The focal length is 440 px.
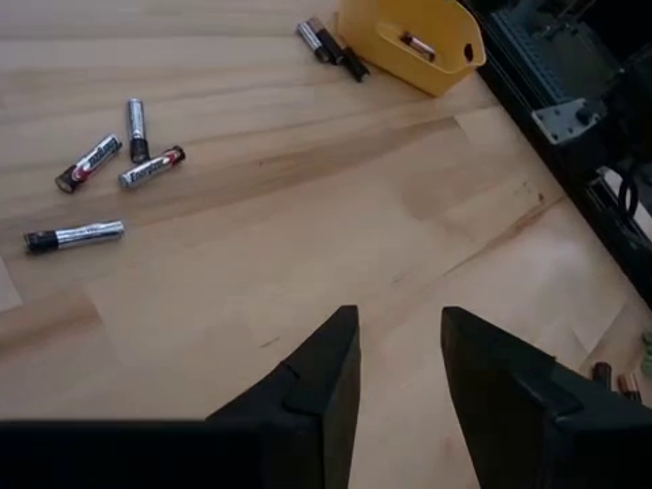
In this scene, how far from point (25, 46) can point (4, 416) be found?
215 mm

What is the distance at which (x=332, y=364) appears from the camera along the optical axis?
0.073 meters

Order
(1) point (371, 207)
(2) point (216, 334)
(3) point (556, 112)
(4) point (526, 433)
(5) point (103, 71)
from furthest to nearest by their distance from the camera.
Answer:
(3) point (556, 112)
(1) point (371, 207)
(5) point (103, 71)
(2) point (216, 334)
(4) point (526, 433)

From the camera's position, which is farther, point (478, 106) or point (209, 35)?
point (478, 106)

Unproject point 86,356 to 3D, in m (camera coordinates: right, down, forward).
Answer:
(-0.113, 0.053, 0.217)

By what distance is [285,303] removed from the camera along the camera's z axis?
0.910ft

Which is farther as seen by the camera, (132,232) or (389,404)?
(389,404)

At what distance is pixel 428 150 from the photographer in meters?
0.424

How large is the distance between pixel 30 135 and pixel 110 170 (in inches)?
1.69

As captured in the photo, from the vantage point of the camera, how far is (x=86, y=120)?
27.4 centimetres

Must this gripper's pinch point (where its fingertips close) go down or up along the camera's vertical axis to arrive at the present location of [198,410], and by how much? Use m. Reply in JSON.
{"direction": "down", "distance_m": 0.064}

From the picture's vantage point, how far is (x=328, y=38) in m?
0.415

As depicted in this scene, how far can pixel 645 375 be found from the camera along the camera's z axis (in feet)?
1.374

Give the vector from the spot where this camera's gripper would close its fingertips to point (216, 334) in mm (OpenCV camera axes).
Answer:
(-79, 30, 141)

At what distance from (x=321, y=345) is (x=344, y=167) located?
289 mm

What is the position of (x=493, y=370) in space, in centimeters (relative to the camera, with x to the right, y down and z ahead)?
(2.8, 2.1, 7.2)

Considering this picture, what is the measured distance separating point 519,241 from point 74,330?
1.239 feet

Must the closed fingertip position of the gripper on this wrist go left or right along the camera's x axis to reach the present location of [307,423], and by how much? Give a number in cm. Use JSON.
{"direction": "left", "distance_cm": 2.1}

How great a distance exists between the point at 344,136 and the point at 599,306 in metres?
0.320

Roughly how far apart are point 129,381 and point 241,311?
6.7 cm

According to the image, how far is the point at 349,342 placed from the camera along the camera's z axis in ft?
0.272

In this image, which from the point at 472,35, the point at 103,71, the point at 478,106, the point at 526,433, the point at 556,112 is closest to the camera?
the point at 526,433

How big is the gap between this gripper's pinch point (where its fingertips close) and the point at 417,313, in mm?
221

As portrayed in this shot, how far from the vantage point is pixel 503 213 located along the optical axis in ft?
1.417

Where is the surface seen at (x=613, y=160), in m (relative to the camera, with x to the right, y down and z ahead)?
(0.335, -0.097, 0.486)

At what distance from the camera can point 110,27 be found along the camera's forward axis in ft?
1.036

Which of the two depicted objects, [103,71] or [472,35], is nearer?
[103,71]
